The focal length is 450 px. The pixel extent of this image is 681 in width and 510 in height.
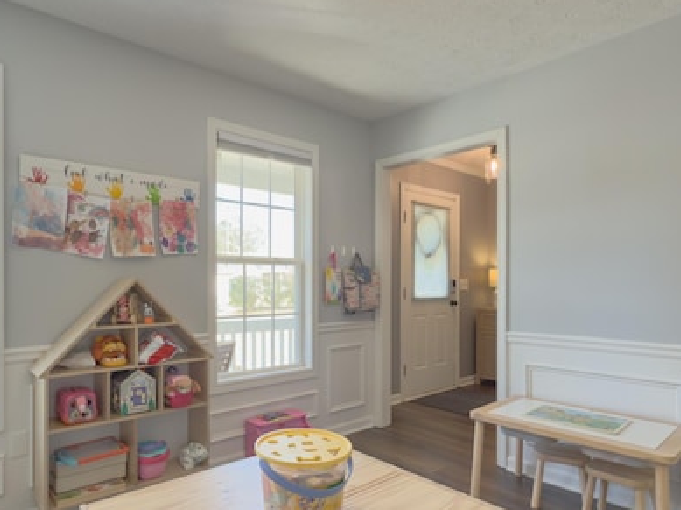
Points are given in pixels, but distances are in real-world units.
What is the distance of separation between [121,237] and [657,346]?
2830mm

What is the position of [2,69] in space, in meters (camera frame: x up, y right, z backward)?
(0.86, -1.59, -1.98)

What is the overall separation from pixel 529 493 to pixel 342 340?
1543 mm

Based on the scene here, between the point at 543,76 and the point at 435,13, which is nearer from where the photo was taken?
the point at 435,13

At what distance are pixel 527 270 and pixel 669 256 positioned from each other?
2.24ft

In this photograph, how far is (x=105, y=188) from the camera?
2.26m

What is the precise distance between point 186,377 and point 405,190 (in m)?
2.99

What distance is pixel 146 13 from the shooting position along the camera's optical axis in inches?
86.0

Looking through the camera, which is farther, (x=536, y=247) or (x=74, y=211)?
(x=536, y=247)

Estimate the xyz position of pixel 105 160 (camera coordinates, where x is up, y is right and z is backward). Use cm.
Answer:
(50, -126, -230)

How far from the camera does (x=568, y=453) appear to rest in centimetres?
235

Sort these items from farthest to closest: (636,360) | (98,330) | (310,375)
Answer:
1. (310,375)
2. (636,360)
3. (98,330)

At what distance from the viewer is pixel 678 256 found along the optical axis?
2.47m

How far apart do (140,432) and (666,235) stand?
116 inches

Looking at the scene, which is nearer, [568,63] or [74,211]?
[74,211]

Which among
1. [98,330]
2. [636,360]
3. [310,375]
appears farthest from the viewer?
[310,375]

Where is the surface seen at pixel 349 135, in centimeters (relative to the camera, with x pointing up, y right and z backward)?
(93, 3, -368)

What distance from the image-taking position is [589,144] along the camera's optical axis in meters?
2.78

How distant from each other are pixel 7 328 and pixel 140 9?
165 centimetres

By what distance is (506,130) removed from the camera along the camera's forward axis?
3.09 meters

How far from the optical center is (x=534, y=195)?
296 cm

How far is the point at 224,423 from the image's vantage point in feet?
8.96

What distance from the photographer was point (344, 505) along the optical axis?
1.18 metres
